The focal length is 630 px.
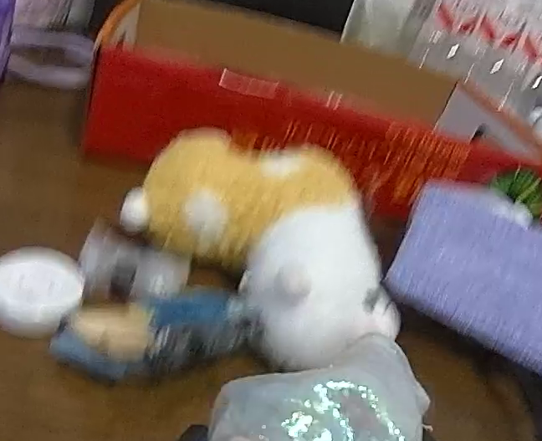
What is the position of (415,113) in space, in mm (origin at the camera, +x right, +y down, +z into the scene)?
(145, -111, 621)

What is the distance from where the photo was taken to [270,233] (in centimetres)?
26.8

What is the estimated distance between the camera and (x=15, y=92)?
438 millimetres

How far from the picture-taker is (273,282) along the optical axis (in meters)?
0.240

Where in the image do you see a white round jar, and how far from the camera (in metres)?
(34, 291), 0.237 metres

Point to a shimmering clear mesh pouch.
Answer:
(314, 428)

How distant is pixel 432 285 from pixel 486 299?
0.028 metres

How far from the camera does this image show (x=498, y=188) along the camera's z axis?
0.408 metres

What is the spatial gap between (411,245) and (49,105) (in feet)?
0.929

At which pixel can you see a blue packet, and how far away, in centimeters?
(156, 340), 21.8 centimeters

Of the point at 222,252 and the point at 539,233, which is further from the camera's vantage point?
the point at 539,233

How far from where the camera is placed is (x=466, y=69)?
0.744 m

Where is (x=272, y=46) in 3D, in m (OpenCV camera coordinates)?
(0.000, -0.164, 0.575)

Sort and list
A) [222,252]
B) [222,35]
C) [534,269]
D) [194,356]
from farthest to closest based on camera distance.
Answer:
[222,35] > [534,269] > [222,252] > [194,356]

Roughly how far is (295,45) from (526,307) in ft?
1.220

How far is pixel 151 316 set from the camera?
0.234 m

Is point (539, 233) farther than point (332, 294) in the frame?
Yes

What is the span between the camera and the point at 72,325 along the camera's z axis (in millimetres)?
225

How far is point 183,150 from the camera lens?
0.960 feet

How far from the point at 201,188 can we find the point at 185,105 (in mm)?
99
